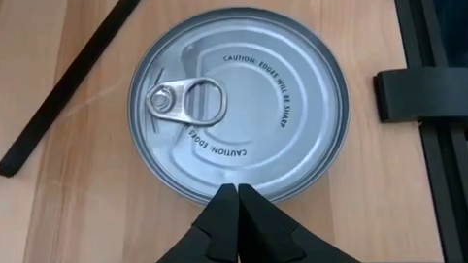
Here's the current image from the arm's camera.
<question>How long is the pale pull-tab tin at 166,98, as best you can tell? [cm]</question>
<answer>I'd guess 3.6 centimeters.</answer>
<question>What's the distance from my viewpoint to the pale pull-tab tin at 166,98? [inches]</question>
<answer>The pale pull-tab tin at 166,98 sits about 5.5 inches away.</answer>
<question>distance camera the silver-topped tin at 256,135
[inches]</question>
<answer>The depth is 5.3 inches.</answer>
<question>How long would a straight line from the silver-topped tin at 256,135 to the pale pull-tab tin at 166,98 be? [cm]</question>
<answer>roughly 4.3 centimeters</answer>
